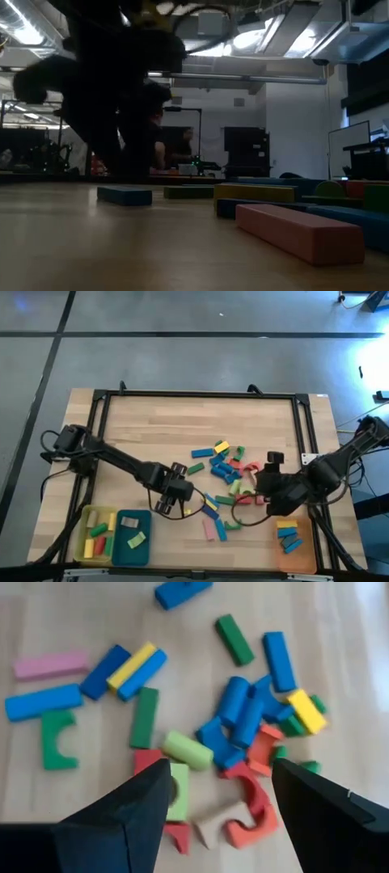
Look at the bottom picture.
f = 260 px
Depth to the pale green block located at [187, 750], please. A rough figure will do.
31 centimeters.
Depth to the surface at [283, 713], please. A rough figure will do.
34 centimeters.
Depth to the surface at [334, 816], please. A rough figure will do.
7 centimeters.
